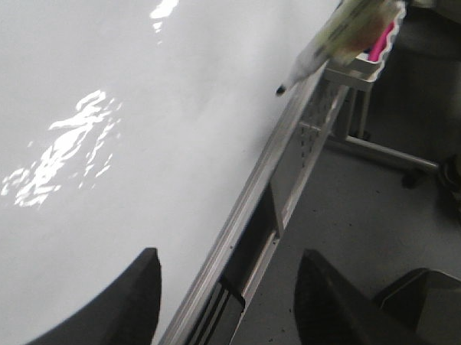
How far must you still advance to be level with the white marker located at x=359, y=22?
~13 centimetres
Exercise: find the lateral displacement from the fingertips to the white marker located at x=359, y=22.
Right by 7 centimetres
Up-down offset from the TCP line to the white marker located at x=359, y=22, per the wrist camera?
Up by 7 centimetres
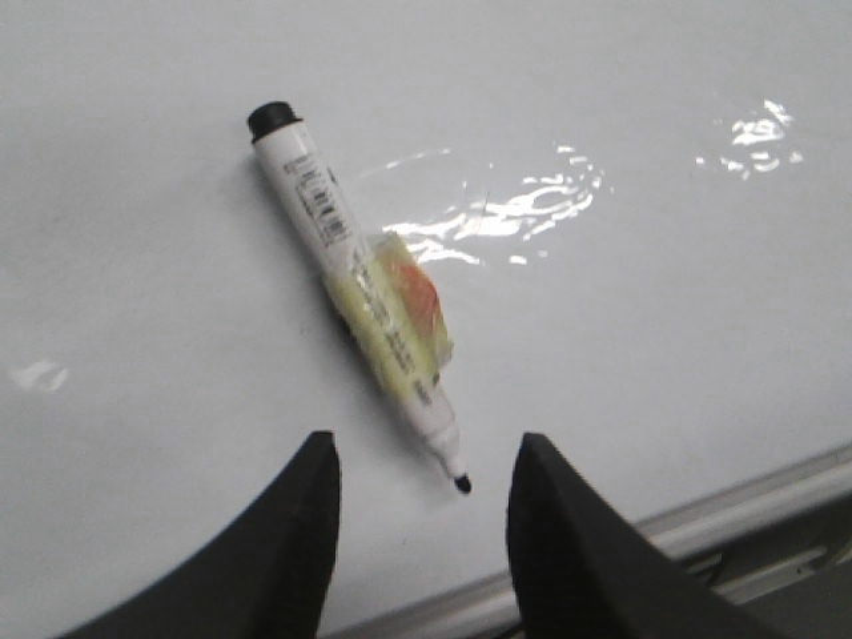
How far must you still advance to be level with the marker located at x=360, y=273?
~7 centimetres
